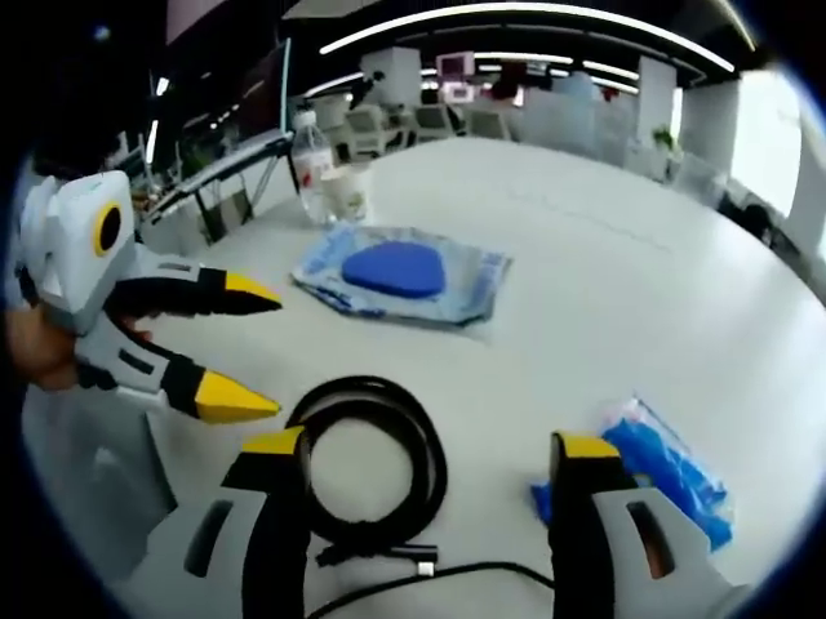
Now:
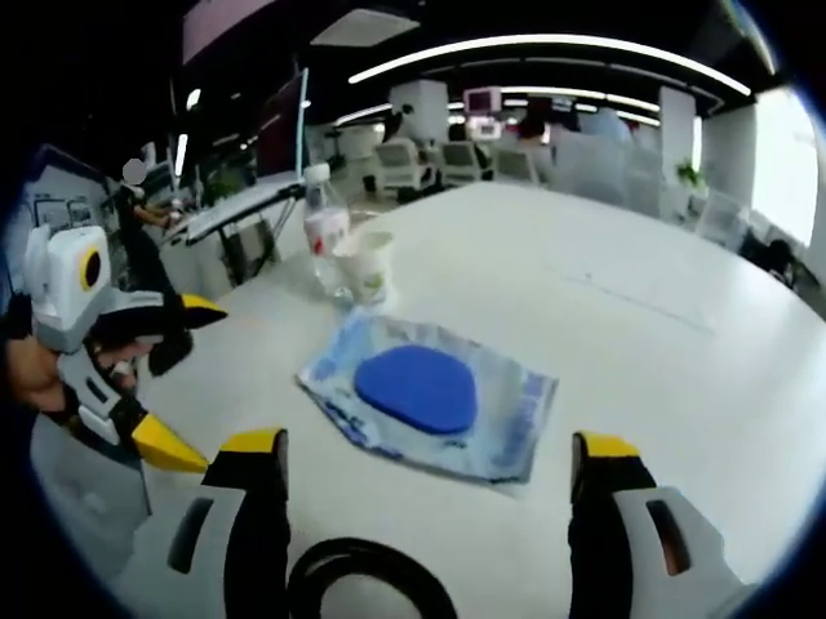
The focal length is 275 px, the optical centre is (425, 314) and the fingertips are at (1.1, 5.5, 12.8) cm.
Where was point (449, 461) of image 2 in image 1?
[423, 312]
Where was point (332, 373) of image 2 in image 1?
[322, 268]
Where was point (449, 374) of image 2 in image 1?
[421, 257]
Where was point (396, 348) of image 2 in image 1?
[376, 245]
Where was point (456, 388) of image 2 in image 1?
[427, 266]
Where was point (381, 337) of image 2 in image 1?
[363, 239]
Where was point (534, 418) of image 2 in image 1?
[493, 278]
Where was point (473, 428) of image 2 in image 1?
[442, 291]
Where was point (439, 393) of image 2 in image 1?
[413, 270]
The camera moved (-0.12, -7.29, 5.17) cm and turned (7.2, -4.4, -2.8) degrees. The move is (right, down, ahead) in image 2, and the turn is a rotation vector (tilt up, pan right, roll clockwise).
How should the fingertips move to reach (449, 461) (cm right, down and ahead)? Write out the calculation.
In image 1: (423, 312)
Lens distortion: too large to triangulate
Depth ≈ 16.6 cm
Right of the camera ≈ 1.6 cm
Down from the camera ≈ 9.9 cm
Offset = (right, down, depth) - fingertips = (1.6, 9.9, 16.6) - (1.1, 5.5, 12.8) = (0.5, 4.4, 3.8) cm
Would the fingertips close on that exact spot? no
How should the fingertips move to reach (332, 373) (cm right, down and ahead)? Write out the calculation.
In image 1: (322, 268)
Lens distortion: too large to triangulate
Depth ≈ 24.2 cm
Right of the camera ≈ -8.7 cm
Down from the camera ≈ 5.5 cm
Offset = (right, down, depth) - fingertips = (-8.7, 5.5, 24.2) - (1.1, 5.5, 12.8) = (-9.8, 0.0, 11.4) cm
Would the fingertips close on that exact spot? no
